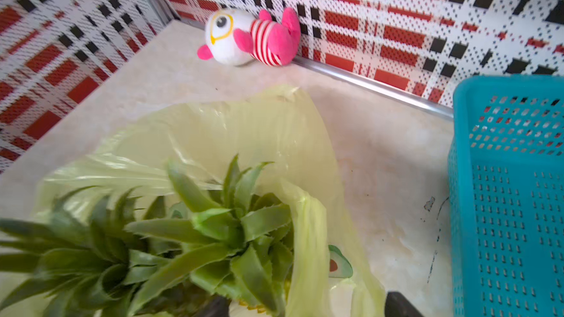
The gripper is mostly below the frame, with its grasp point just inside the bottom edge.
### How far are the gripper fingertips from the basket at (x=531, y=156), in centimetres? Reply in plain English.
That's about 40.2 centimeters.

